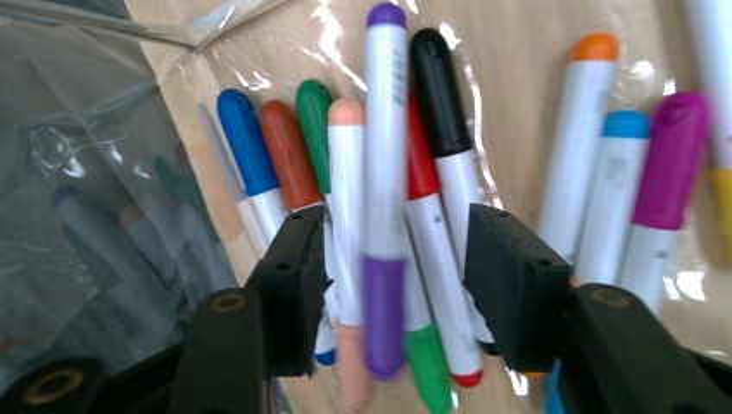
Estimate the distance between the camera and the surface at column 448, row 287.
Options: 155 mm | 321 mm
155 mm
Estimate the distance between the camera and the surface at column 246, row 112.
Options: 647 mm | 158 mm | 319 mm | 78 mm
158 mm
Estimate the distance between the camera and the surface at column 691, row 209.
Options: 140 mm | 260 mm
140 mm
Estimate the distance between the camera and the surface at column 681, row 109.
Options: 39 mm | 124 mm | 70 mm
124 mm
